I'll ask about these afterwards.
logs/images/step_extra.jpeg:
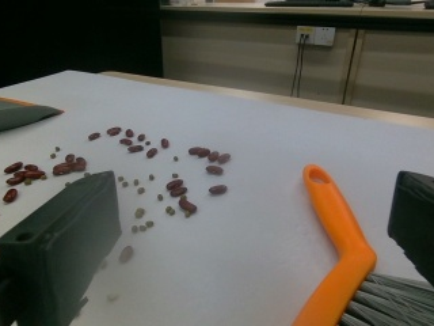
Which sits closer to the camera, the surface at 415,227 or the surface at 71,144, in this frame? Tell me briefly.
The surface at 415,227 sits closer.
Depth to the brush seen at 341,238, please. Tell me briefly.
Somewhere near 19 centimetres.
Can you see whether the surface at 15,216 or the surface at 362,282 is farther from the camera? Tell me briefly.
Probably the surface at 15,216.
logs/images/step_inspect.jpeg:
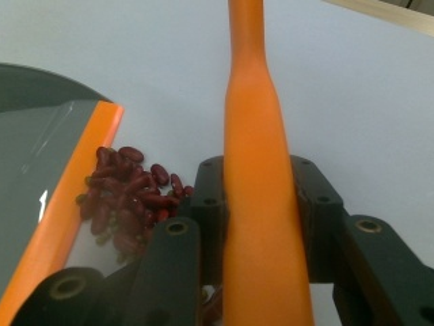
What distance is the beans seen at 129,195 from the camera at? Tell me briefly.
About 16 centimetres from the camera.
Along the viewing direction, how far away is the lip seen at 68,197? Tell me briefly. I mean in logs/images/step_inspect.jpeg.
Depth: 16 centimetres.
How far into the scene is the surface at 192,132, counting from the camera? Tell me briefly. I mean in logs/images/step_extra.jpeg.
About 36 centimetres from the camera.
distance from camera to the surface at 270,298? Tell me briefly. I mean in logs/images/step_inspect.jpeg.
Somewhere near 7 centimetres.
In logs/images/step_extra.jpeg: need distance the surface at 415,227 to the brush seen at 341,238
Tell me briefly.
~12 centimetres
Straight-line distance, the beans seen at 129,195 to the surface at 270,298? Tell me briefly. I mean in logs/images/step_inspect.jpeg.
roughly 11 centimetres
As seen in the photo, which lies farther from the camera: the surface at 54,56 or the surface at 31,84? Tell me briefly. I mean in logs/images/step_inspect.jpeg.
The more distant is the surface at 54,56.
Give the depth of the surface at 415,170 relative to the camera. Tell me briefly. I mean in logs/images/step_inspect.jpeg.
The surface at 415,170 sits about 18 centimetres away.
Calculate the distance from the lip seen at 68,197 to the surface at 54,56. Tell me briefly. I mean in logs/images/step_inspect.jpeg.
I get 14 centimetres.
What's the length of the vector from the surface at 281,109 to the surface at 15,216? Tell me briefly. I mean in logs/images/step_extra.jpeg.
roughly 33 centimetres
